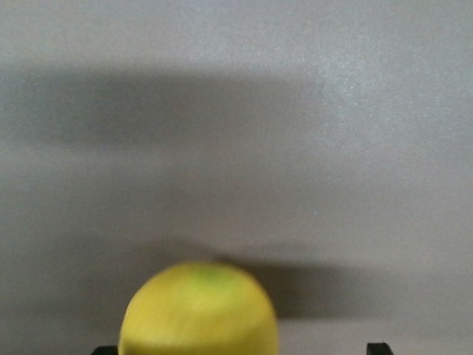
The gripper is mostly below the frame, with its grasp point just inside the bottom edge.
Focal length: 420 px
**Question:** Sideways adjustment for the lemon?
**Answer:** Left: 1.4 cm

